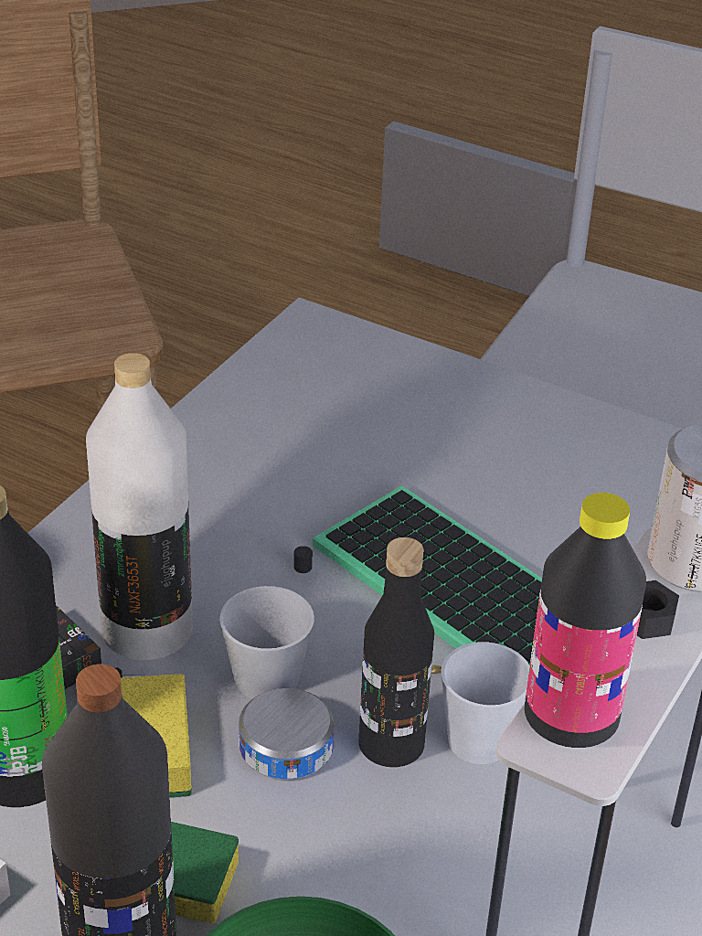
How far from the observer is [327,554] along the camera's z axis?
1.706 m

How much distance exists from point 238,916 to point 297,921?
0.050 meters

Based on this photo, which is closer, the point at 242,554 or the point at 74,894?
the point at 74,894

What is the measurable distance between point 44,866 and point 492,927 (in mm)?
382

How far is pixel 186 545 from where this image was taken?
5.040ft

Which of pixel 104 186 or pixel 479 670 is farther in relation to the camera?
pixel 104 186

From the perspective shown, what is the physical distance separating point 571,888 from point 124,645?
1.559 feet

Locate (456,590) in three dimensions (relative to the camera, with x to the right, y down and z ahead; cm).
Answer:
(10.4, 12.1, 165.1)

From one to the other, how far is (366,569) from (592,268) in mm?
1140

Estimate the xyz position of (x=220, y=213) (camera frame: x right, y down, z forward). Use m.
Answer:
(-0.287, -0.561, 3.686)

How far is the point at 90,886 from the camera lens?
1200mm

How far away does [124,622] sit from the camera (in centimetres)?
155.8

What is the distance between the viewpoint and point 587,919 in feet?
3.965

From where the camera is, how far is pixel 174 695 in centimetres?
149.4

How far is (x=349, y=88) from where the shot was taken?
4203mm

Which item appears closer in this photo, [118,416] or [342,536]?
[118,416]

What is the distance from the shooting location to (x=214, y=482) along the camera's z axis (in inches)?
70.86
